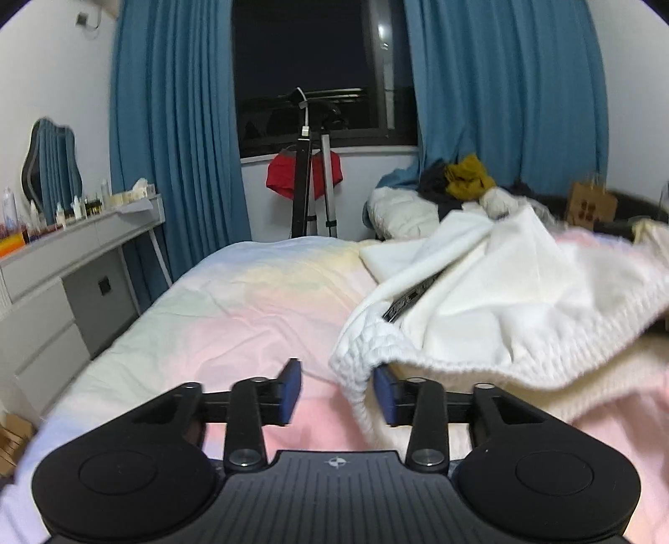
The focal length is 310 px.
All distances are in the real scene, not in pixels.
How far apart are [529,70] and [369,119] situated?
3.362 ft

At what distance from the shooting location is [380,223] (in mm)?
1187

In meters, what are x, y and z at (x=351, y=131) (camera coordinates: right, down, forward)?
(0.085, -0.878, 1.545)

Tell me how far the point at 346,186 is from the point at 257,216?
52.6 cm

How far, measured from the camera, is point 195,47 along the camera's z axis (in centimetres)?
116.8

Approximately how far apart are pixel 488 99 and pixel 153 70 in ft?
6.162

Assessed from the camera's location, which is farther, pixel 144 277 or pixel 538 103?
pixel 144 277

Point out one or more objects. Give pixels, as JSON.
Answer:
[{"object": "bed", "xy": [234, 301]}]

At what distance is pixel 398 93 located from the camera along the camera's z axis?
1.484 metres

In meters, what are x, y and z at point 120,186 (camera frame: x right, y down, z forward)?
(-1.322, -0.653, 1.503)

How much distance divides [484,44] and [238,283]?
1802 millimetres

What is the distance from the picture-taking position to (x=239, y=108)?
1494 millimetres

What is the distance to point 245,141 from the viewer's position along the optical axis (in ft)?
5.118

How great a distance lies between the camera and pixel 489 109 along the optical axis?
1.340 metres

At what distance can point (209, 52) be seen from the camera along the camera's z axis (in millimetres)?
1197

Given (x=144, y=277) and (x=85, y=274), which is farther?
(x=144, y=277)

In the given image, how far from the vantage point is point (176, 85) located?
1.261 m
